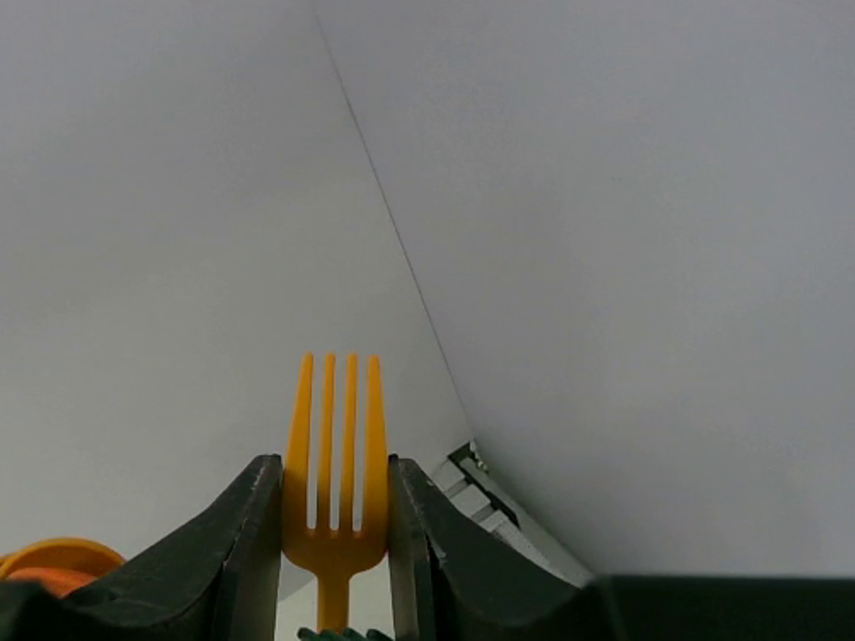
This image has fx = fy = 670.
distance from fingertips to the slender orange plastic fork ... 2.0 centimetres.
